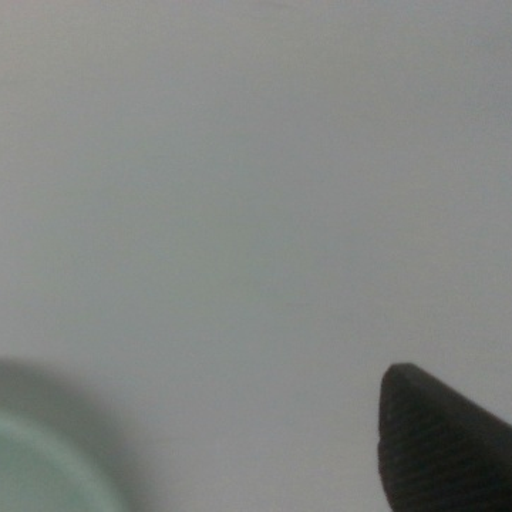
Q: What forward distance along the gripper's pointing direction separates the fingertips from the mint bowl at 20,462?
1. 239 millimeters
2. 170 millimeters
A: 2
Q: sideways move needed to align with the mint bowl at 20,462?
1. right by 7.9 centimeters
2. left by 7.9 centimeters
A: 2
